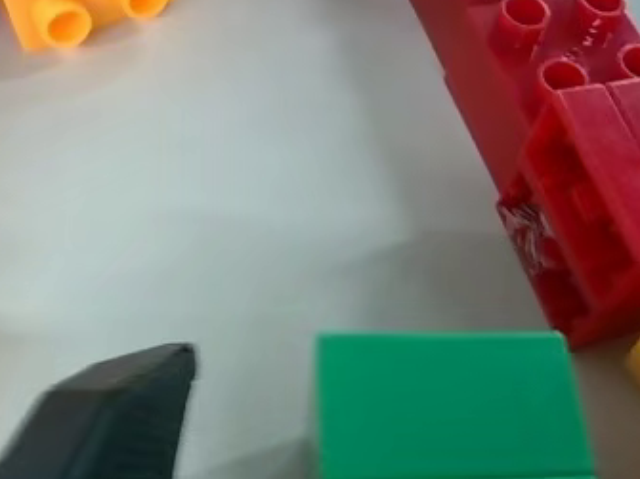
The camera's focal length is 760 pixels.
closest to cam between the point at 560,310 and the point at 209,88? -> the point at 560,310
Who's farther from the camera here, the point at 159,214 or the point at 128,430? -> the point at 159,214
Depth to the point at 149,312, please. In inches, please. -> roughly 4.9 inches
